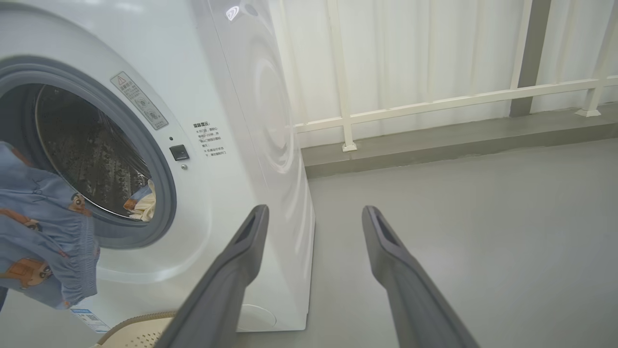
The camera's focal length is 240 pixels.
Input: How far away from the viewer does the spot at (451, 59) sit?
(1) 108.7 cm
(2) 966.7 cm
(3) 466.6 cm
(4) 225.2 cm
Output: (1) 108.7 cm
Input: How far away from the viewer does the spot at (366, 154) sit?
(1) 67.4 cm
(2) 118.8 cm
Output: (2) 118.8 cm
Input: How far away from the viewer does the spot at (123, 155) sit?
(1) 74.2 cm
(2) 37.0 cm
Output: (1) 74.2 cm
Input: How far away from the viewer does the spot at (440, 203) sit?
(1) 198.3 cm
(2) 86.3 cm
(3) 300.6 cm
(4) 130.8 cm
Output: (2) 86.3 cm
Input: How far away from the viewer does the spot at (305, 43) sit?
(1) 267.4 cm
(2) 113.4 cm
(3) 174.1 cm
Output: (2) 113.4 cm
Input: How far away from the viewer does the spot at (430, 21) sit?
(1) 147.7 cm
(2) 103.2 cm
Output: (2) 103.2 cm
